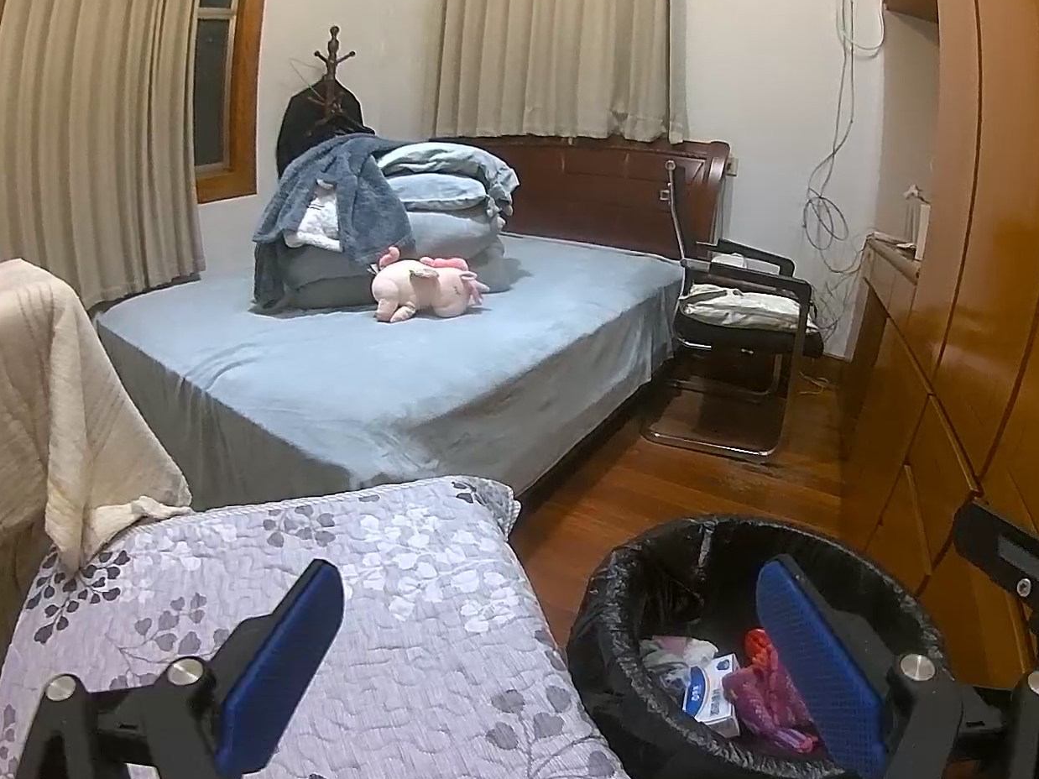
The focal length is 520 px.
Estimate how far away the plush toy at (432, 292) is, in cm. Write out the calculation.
Physical span ~ 30.5 cm
Opposite edges: (372, 281), (481, 301)
Apparent span = sqrt((481 - 372)**2 + (301 - 281)**2) = 111 px
Distance from the camera = focal length * physical span / apparent span = 520 * 30.5 / 111 = 142.9 cm
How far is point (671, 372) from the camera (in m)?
2.055
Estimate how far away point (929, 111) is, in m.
1.478
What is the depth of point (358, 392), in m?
0.890
